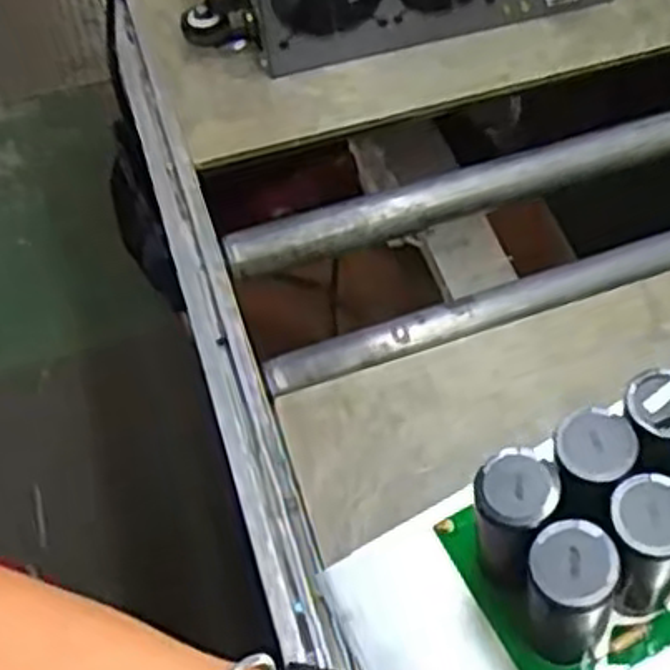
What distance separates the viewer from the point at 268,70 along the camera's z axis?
1.016 m

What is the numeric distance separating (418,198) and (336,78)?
182mm

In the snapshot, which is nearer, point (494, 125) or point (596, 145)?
point (596, 145)

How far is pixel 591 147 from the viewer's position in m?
0.933

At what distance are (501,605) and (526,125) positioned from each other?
1120 millimetres

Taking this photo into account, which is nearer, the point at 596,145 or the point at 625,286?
the point at 625,286

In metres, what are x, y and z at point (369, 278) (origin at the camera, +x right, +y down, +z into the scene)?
(0.052, -0.081, 1.332)

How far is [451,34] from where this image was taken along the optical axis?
102.6 cm

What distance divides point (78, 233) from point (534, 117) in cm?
105.3

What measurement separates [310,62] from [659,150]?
38.1cm

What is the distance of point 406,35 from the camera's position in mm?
1013

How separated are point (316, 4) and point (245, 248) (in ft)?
0.942

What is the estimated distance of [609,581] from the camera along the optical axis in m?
0.339

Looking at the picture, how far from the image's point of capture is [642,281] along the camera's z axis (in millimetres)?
802

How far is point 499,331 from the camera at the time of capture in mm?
802

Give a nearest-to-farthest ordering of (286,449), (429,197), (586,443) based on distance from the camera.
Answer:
(586,443)
(286,449)
(429,197)

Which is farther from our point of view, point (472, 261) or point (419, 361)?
point (472, 261)

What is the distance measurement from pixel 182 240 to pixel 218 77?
0.684 ft

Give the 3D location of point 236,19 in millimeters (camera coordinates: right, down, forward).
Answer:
(-100, -333, 1007)

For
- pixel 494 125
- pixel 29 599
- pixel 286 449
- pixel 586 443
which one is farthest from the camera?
pixel 494 125

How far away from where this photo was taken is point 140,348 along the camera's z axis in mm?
1947

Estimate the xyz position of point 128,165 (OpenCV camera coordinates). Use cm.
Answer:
(-32.1, -27.6, 158.4)

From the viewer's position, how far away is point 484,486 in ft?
1.208
